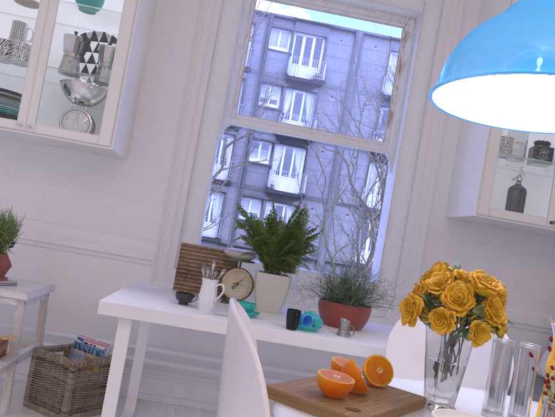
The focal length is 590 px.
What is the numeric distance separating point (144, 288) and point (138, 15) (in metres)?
1.31

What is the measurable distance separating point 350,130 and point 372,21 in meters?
0.66

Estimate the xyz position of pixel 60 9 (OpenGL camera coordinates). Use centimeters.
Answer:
(-103, 94, -280)

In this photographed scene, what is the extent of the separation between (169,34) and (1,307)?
5.63ft

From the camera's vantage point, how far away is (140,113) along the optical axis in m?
3.20

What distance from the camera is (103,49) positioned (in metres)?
2.80

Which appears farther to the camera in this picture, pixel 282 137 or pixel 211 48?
pixel 282 137

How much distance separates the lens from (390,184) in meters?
3.41

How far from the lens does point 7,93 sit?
276 cm

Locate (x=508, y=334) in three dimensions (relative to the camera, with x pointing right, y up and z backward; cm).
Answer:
(130, -71, -331)

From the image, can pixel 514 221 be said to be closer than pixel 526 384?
No

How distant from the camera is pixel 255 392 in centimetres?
81

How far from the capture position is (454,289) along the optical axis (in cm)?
131

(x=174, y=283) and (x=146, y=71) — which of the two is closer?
(x=174, y=283)

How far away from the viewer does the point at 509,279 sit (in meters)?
3.33

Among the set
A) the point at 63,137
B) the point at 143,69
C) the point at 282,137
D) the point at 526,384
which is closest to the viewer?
the point at 526,384

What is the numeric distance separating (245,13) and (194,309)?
1851 millimetres

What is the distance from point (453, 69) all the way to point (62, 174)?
2.33m

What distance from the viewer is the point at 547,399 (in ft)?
3.88

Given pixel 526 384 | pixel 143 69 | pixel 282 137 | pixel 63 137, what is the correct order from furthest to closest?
pixel 282 137 > pixel 143 69 > pixel 63 137 > pixel 526 384

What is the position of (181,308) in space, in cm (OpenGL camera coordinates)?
(-38, -39, -231)

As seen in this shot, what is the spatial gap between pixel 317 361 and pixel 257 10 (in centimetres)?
203

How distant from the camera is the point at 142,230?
3.18 meters
